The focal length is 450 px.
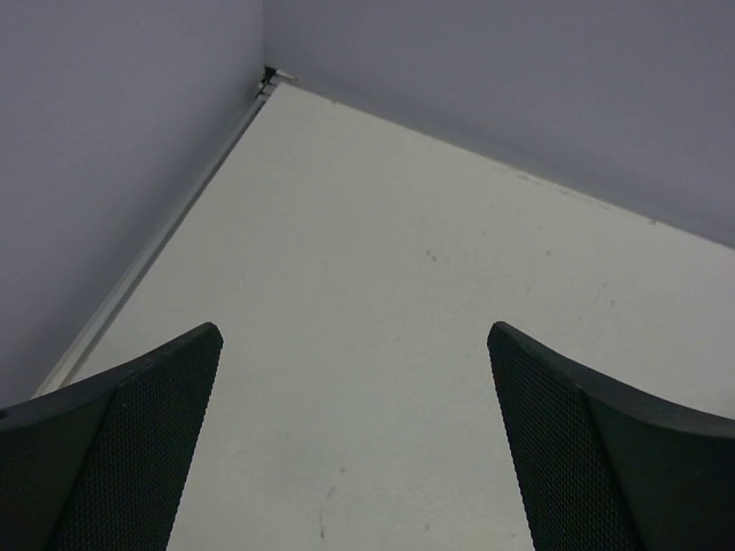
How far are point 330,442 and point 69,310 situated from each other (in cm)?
29.0

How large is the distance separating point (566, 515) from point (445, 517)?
1.201 feet

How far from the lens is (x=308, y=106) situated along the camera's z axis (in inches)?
27.54

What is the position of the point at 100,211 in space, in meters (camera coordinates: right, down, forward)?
(-0.273, -0.067, 0.441)

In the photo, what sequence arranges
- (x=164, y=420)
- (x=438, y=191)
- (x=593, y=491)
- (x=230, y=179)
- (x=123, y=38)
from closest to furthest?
(x=593, y=491)
(x=164, y=420)
(x=123, y=38)
(x=230, y=179)
(x=438, y=191)

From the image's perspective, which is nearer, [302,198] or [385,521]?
[385,521]

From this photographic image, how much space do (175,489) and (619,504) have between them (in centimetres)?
10.3

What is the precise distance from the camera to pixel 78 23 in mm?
336

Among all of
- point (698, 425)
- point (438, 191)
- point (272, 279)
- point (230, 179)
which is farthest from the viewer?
point (438, 191)

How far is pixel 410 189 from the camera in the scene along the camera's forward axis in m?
0.648

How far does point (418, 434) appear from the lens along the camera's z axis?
1.498 ft

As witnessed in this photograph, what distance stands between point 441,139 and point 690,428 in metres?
0.722

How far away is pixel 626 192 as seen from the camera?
752 millimetres

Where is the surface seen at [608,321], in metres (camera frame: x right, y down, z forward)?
(0.313, 0.058, 0.596)

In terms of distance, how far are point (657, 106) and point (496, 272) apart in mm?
341

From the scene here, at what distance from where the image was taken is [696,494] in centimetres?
6.1

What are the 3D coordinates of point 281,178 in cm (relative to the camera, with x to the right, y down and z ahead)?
(-12.5, -13.6, 60.4)

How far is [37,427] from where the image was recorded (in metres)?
0.073

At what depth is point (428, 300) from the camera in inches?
21.66

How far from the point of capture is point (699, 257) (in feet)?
2.346

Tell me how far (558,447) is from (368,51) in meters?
0.693

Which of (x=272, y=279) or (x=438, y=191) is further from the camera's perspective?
(x=438, y=191)

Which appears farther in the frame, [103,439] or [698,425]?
[103,439]
